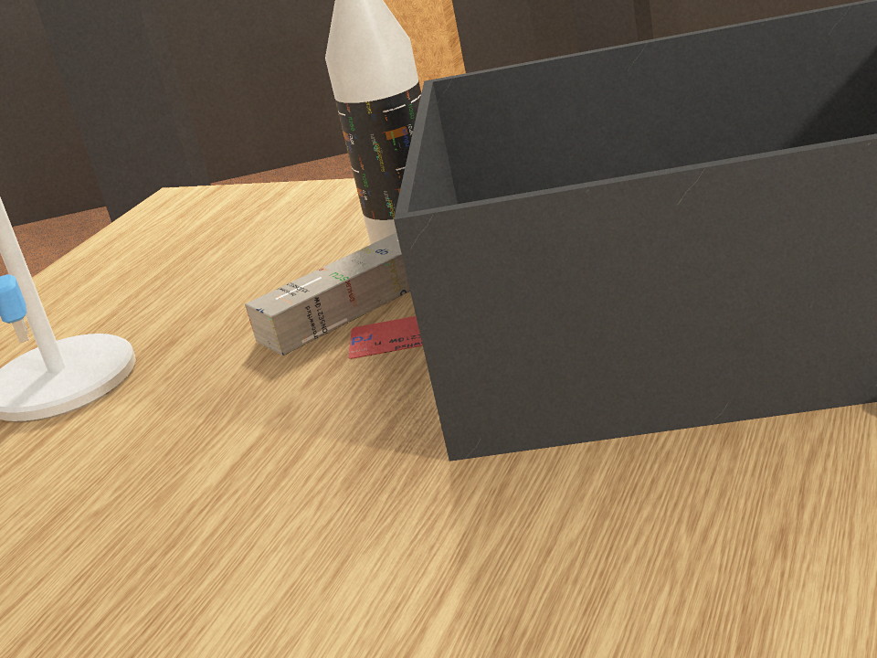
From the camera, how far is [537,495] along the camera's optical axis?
696 millimetres

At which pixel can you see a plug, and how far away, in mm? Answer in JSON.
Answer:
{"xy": [13, 306], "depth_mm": 769}

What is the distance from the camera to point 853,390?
710mm

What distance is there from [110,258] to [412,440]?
1.866ft

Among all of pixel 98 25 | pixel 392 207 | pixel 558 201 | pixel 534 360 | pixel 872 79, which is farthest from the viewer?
pixel 98 25

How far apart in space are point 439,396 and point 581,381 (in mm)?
89

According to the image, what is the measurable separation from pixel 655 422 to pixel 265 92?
3.75 metres

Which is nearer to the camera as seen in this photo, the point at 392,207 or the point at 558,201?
the point at 558,201

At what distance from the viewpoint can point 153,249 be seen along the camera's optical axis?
47.90 inches

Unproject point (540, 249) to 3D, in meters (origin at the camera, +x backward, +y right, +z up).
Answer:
(-0.677, 0.060, 0.047)

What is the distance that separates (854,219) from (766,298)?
0.07 m

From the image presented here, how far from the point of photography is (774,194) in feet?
2.15

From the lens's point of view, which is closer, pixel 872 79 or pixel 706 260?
pixel 706 260

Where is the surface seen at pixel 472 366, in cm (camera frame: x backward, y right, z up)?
(-71.5, 2.1, -2.3)

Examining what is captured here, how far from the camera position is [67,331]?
3.498ft

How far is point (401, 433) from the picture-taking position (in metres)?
0.79

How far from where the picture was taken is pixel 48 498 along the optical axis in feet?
2.64

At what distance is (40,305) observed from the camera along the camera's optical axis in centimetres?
93.5
